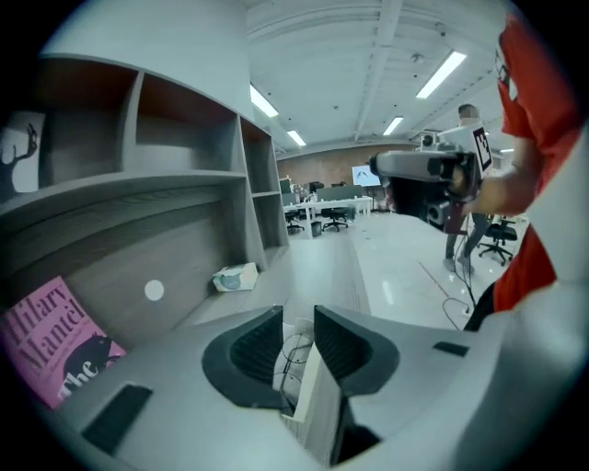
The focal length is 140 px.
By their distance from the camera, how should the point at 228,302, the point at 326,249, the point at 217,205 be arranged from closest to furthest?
the point at 228,302 < the point at 217,205 < the point at 326,249

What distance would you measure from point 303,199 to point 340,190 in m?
0.74

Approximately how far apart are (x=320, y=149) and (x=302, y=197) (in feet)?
7.41

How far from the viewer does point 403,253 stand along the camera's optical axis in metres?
1.59

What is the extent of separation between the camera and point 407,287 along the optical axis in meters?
1.06

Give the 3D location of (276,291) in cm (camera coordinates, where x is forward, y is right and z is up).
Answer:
(37.6, -5.5, -15.6)

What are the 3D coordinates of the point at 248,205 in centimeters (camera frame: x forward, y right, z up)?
(41.9, -14.9, 9.7)

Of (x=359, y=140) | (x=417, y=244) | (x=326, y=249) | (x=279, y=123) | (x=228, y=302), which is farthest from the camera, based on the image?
(x=359, y=140)

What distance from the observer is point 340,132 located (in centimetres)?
326.8

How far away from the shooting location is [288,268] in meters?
0.49

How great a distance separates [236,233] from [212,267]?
0.14 m

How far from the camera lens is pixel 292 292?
0.36m

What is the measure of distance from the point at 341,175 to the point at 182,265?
451.6 cm

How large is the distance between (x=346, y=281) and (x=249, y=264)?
30.4cm

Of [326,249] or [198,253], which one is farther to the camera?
[326,249]

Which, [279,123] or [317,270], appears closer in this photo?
[317,270]

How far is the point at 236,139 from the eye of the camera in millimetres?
357

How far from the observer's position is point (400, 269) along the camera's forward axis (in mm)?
1316

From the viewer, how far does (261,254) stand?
0.48 m

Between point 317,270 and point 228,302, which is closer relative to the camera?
point 228,302

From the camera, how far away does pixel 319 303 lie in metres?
0.31

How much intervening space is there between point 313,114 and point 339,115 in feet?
1.98

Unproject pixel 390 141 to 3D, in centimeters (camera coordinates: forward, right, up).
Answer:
(337.7, 298.9, 301.8)
